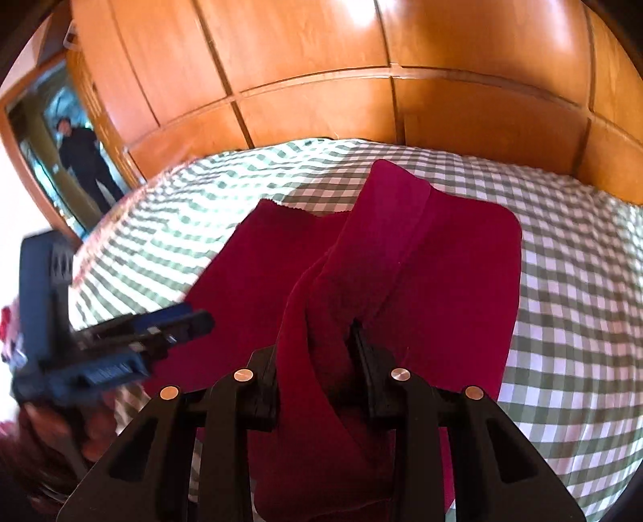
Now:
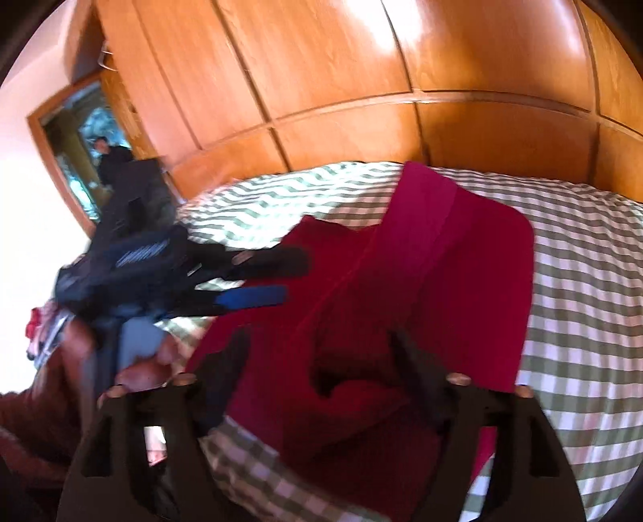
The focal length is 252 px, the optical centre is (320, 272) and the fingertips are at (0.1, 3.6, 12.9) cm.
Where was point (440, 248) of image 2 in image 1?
[417, 243]
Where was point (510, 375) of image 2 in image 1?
[494, 387]
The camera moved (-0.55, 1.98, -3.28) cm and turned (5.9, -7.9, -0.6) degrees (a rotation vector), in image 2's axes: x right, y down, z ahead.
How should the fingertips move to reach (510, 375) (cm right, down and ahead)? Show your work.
In image 1: (494, 387)
Lens distortion: too large to triangulate
Depth by eye ≈ 13.1 cm
Right of the camera ≈ 13.7 cm
Down from the camera ≈ 7.4 cm
From the fingertips = (right, down, depth) − fingertips = (13.7, 7.4, 13.1) − (0.1, 3.6, 12.9) = (13.6, 3.8, 0.2) cm
Between the fingers? no
